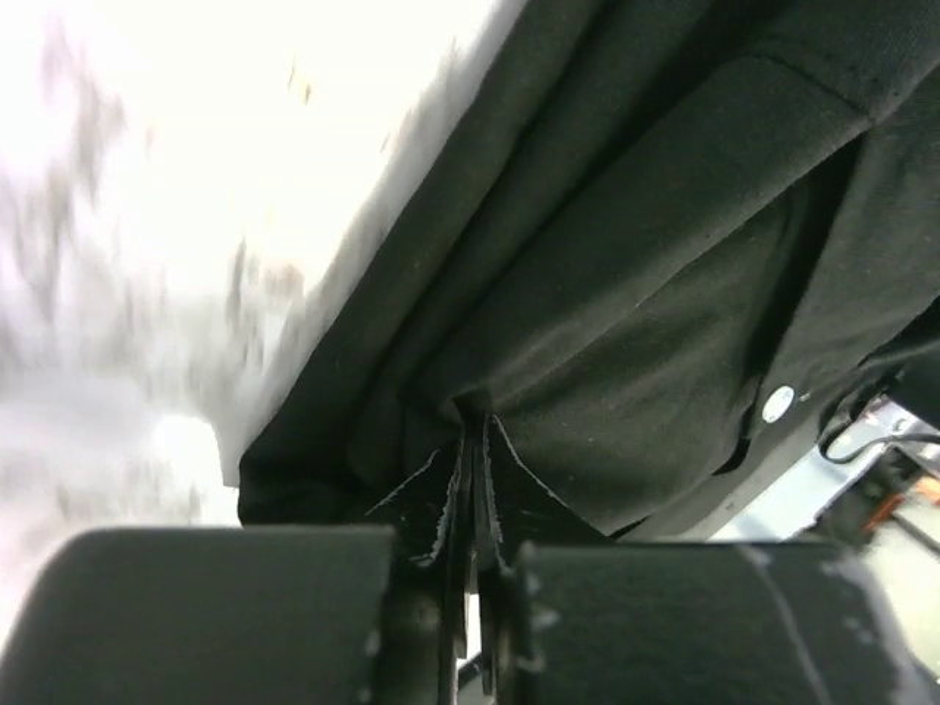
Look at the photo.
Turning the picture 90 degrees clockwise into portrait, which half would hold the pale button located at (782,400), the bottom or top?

bottom

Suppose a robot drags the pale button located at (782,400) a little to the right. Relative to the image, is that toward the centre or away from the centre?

away from the centre

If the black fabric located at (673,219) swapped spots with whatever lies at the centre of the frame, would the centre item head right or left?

right

